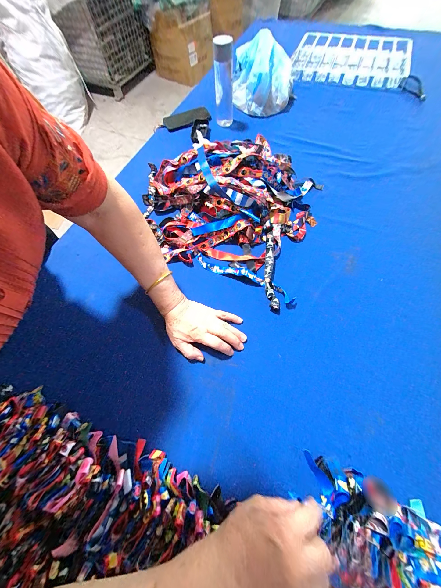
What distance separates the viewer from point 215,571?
213mm

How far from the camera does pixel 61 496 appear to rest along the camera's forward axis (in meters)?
0.323

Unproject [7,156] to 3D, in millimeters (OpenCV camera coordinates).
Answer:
(-194, -125, 190)

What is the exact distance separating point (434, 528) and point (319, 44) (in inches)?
65.09

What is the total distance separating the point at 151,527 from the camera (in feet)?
1.017

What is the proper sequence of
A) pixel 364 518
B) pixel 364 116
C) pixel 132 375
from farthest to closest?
pixel 364 116 → pixel 132 375 → pixel 364 518

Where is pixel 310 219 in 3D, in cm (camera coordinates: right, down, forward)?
(23.8, -19.7, 55.3)

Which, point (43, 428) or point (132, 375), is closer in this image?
point (43, 428)

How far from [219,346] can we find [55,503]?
0.341 meters

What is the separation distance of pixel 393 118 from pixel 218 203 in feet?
2.460

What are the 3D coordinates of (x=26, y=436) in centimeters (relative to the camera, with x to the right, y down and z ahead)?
(-33.7, 24.8, 36.4)

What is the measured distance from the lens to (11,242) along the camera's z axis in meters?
0.230

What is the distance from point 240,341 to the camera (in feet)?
1.376

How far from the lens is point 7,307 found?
0.817 ft

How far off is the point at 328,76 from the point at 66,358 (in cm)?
133.8

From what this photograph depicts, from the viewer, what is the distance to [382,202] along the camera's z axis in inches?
22.71

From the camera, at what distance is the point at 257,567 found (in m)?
0.215

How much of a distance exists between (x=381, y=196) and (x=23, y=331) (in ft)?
3.187

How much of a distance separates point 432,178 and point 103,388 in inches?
40.39

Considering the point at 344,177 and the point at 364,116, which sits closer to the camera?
the point at 344,177

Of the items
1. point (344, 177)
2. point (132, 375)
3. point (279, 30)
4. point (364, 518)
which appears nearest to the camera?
point (364, 518)

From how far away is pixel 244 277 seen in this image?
1.585 ft

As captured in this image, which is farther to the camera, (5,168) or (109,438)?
(109,438)
